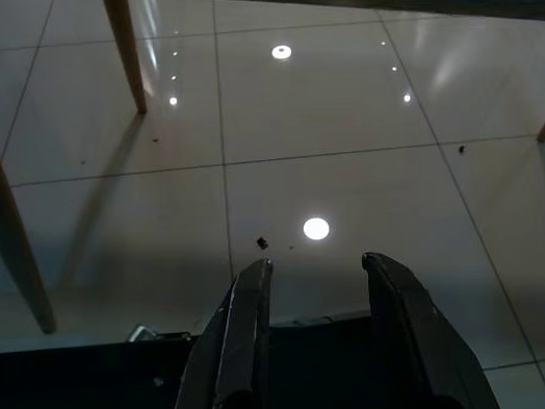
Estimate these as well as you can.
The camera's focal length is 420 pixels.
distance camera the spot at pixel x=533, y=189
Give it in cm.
Roughly 102.1 cm.
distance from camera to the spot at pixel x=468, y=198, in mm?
Its depth is about 1011 mm.
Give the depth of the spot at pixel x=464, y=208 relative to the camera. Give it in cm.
Its depth is about 99.6 cm.
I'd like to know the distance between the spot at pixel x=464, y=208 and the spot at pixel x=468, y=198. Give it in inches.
They're about 1.3 in apart.
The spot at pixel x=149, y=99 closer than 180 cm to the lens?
yes
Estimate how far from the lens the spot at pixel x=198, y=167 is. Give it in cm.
It's about 106.4 cm away.
